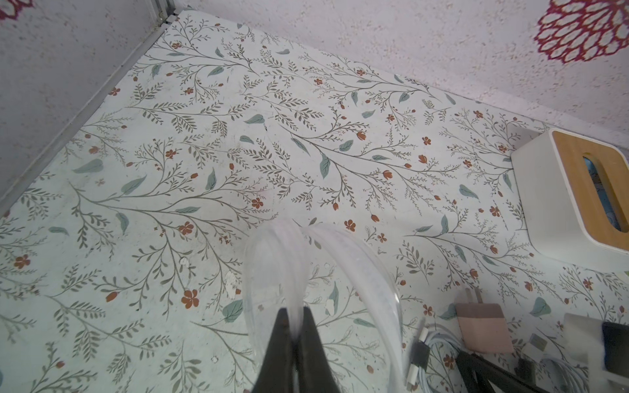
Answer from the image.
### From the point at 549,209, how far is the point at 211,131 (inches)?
Roughly 19.3 inches in a straight line.

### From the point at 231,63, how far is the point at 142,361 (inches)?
Roughly 15.8 inches in a straight line.

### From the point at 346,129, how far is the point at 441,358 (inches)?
Roughly 11.8 inches in a straight line.

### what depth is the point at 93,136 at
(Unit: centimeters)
The point at 93,136 sits about 29.5 centimeters away.

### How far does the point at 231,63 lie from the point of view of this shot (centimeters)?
Estimated at 38.2 centimeters.

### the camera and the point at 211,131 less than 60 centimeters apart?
Yes.

